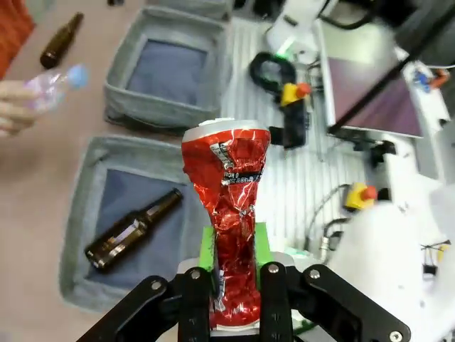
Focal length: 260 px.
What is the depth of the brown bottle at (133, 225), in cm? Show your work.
Real size ≈ 5.0 cm
Endpoints: (126, 215), (145, 240)
Apparent size = √((145 - 126)² + (240 - 215)²) = 31 px
Depth = focal length × real size / apparent size = 260 × 5.0 / 31 = 41.9 cm
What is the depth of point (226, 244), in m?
0.141
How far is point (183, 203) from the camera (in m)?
0.466
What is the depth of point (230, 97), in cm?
75.1
